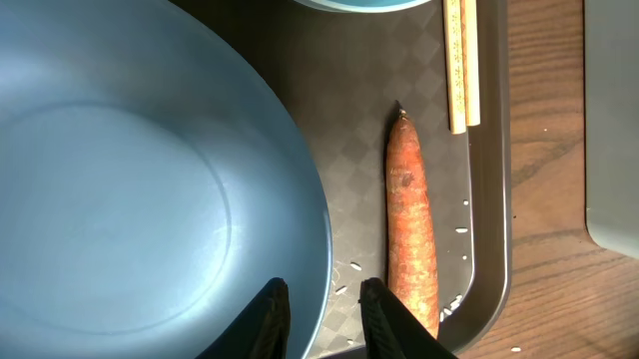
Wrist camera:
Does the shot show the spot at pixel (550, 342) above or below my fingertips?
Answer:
Below
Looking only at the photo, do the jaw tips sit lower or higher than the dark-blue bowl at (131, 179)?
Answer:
Lower
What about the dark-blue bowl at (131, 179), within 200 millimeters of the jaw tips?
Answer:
Yep
